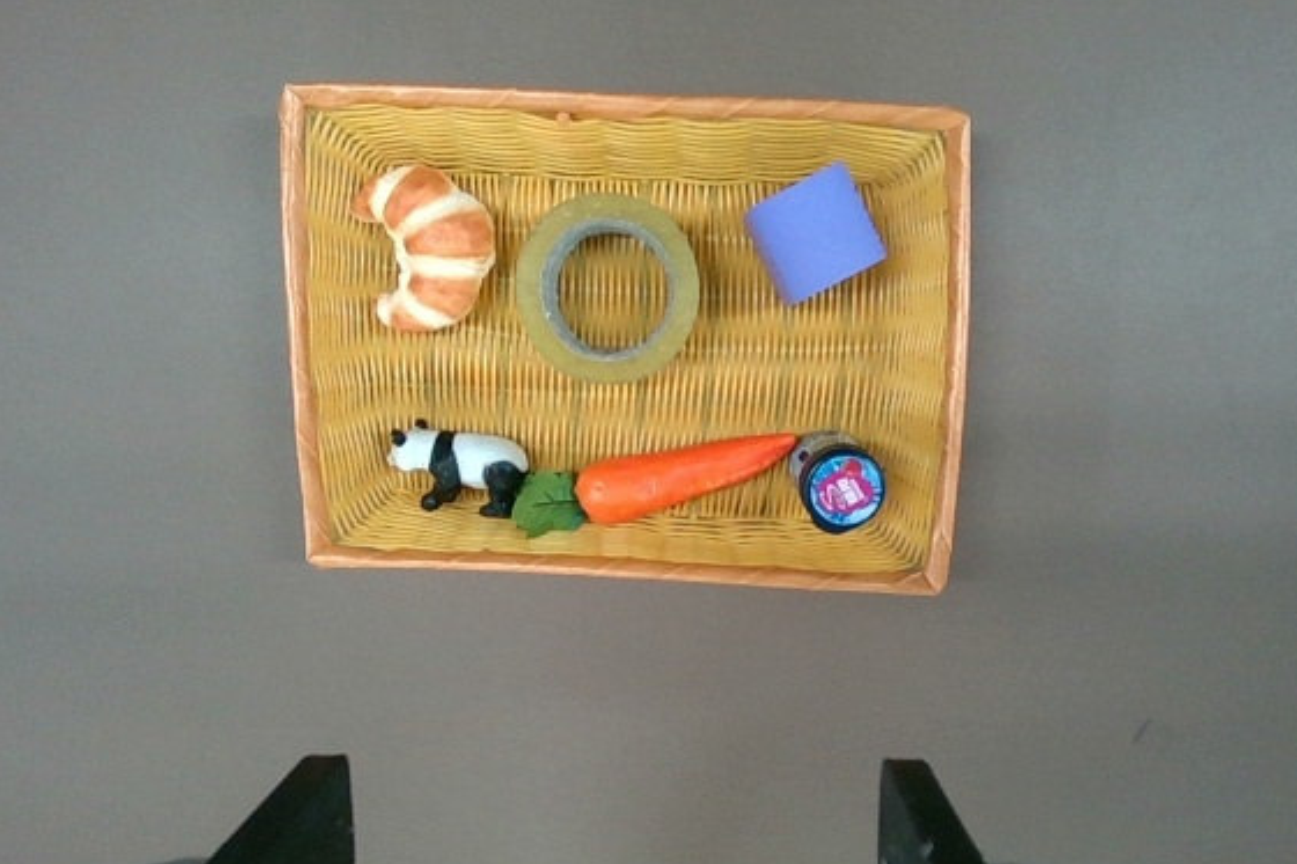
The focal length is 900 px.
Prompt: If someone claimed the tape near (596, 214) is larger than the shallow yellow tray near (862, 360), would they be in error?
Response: yes

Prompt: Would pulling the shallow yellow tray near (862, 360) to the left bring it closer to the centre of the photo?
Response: yes

